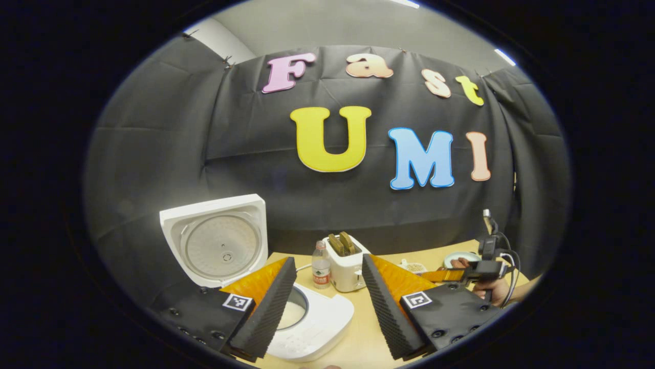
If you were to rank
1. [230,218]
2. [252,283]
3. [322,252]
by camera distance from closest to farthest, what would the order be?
1. [252,283]
2. [230,218]
3. [322,252]

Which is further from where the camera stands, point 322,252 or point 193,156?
point 193,156

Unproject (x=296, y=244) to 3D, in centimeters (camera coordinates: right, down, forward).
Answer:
(-16.1, 32.5, 78.5)

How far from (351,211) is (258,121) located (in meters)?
0.671

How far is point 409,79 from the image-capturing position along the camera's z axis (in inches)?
23.58

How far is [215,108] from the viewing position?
671 millimetres

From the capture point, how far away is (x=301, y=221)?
29.68 inches

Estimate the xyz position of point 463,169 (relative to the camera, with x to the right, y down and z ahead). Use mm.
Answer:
(731, -114, 650)

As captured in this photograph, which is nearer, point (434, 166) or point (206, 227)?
point (206, 227)

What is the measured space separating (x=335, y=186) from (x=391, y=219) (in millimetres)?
327

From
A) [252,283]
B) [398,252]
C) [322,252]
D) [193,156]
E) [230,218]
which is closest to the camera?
[252,283]

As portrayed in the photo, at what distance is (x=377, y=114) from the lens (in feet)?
2.175

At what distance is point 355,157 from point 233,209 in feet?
1.803

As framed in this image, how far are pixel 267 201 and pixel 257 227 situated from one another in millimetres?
382

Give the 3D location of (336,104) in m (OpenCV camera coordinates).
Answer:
(0.040, -0.445, 0.668)

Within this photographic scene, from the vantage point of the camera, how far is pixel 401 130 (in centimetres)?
66.3

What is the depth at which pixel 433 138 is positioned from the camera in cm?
64.8

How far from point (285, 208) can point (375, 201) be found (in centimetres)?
42.1

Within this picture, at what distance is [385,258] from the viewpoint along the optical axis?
72.9 cm

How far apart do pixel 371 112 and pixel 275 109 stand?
46.0 centimetres

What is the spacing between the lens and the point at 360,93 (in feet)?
2.132

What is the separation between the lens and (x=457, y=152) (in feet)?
2.101

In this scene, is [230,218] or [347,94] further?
[347,94]
